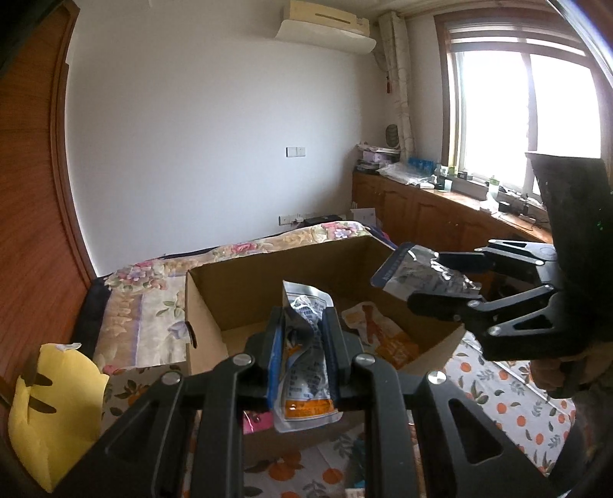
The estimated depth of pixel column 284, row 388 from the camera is 0.3 feet.
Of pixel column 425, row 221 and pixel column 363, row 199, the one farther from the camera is pixel column 363, row 199.
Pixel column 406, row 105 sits 5.3 feet from the camera.
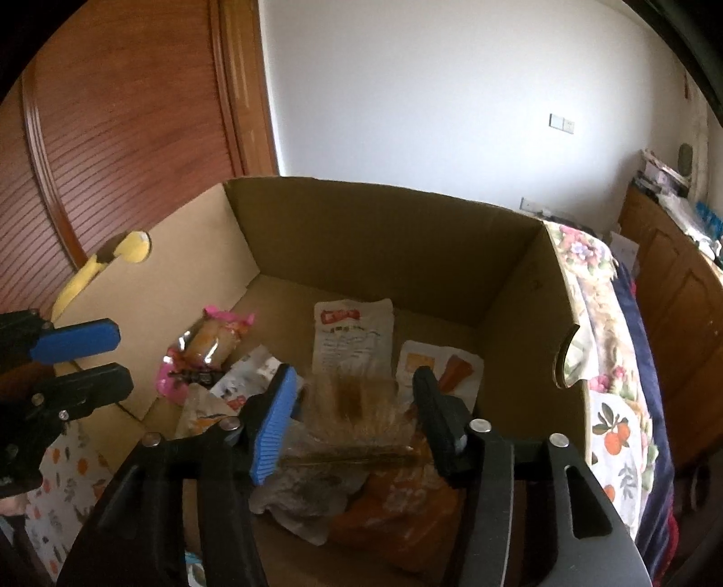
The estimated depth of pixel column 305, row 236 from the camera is 0.9 feet.
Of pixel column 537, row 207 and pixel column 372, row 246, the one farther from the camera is pixel column 537, row 207.
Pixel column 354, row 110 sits 4.9 feet from the camera.
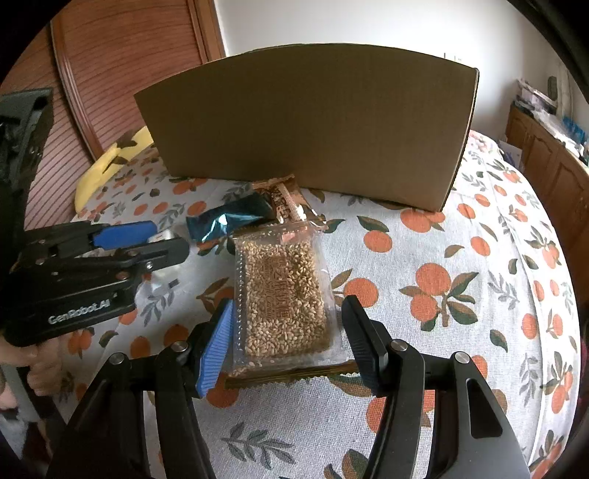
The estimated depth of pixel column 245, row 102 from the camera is 0.5 feet.
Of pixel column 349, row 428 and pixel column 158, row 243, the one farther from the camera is pixel column 158, row 243.
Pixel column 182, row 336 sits 0.4 feet from the camera.
